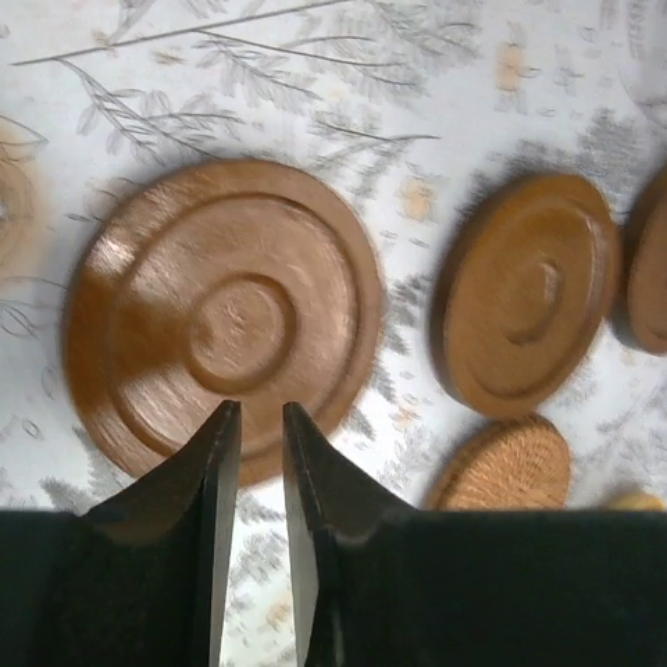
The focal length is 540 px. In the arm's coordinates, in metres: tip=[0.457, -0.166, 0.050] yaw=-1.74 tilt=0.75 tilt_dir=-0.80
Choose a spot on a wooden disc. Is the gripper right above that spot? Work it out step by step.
Wooden disc: pixel (229, 284)
Going straight down, the gripper lands at: (218, 378)
Gap right in the picture ≈ 0.004 m
Gap up in the picture ≈ 0.029 m
Picture right, in the arm's axes = (cos(yaw), sin(yaw)) = (cos(-1.74), sin(-1.74)) = (-0.168, -0.986)
Picture up, in the arm's axes = (-sin(yaw), cos(yaw)) = (0.986, -0.168)
Move = gap right × picture right + gap up × picture up = 0.004 × (-0.168, -0.986) + 0.029 × (0.986, -0.168) = (0.028, -0.009) m
Target = tip + move = (0.457, -0.166) + (0.028, -0.009) = (0.485, -0.175) m
Distance to move = √(0.028² + (-0.009)²) = 0.029 m
Lined up (within 0.02 m)? 0.029 ≥ 0.02, so no
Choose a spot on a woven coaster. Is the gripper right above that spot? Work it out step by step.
Woven coaster: pixel (513, 466)
Going straight down, the gripper lands at: (218, 378)
Gap right in the picture ≈ 0.149 m
Gap up in the picture ≈ -0.071 m
Picture right, in the arm's axes = (cos(yaw), sin(yaw)) = (cos(-1.74), sin(-1.74)) = (-0.168, -0.986)
Picture up, in the arm's axes = (-sin(yaw), cos(yaw)) = (0.986, -0.168)
Move = gap right × picture right + gap up × picture up = 0.149 × (-0.168, -0.986) + (-0.071) × (0.986, -0.168) = (-0.095, -0.135) m
Target = tip + move = (0.457, -0.166) + (-0.095, -0.135) = (0.362, -0.301) m
Distance to move = √((-0.095)² + (-0.135)²) = 0.165 m
Lined up (within 0.02 m)? 0.165 ≥ 0.02, so no
